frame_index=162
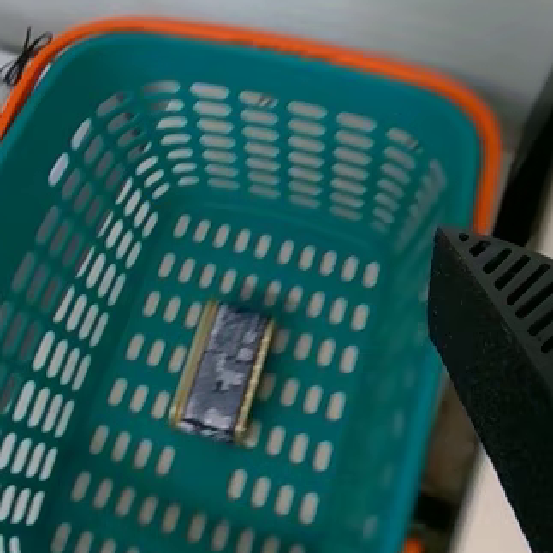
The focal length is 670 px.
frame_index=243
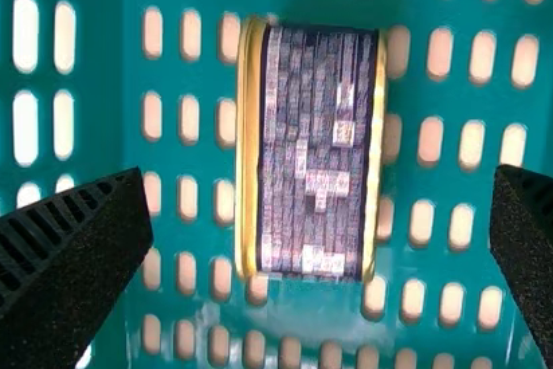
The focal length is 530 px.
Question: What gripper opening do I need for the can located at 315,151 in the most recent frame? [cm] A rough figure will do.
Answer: 5 centimetres

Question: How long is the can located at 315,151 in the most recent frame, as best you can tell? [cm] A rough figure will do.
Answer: 9 centimetres

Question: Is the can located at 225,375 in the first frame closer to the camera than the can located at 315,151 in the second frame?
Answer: no

